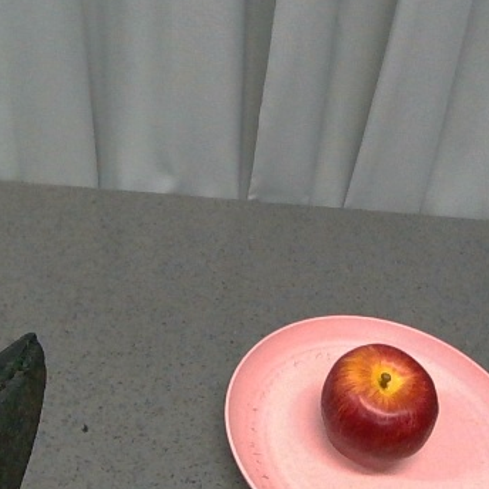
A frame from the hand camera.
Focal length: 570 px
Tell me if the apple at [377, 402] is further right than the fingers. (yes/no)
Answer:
Yes.
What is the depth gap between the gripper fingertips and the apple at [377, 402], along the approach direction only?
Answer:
Around 0.196 m.
